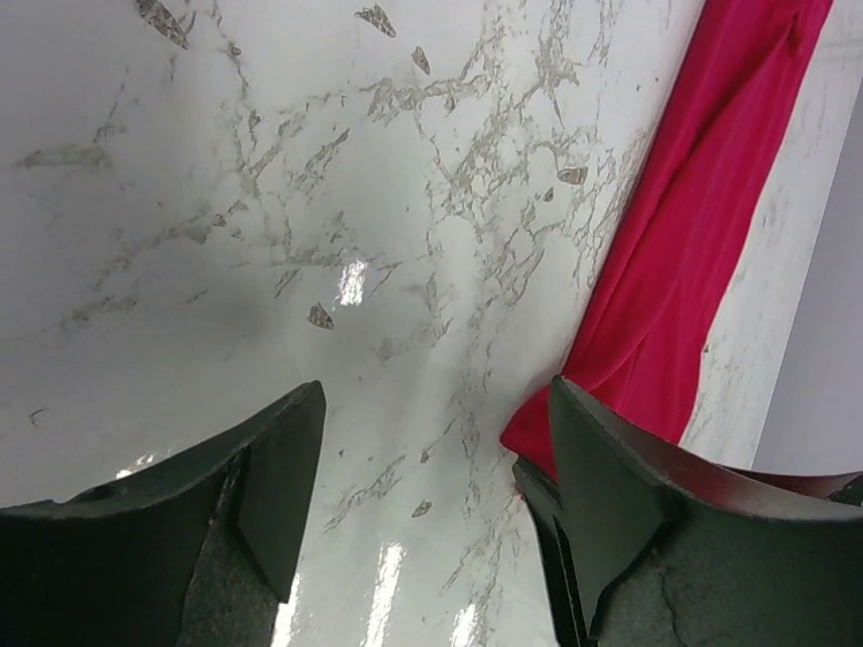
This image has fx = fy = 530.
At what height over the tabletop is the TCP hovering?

4.1 cm

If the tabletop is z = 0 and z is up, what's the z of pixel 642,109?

0.0 cm

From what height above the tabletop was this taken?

13.9 cm

